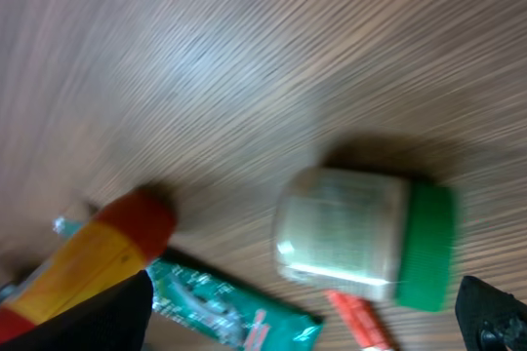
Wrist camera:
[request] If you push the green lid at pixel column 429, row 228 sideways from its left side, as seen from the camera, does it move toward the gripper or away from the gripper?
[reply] Away from the gripper
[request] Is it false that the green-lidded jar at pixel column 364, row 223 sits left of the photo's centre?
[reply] Yes
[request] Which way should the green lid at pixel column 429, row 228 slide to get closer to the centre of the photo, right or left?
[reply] Left
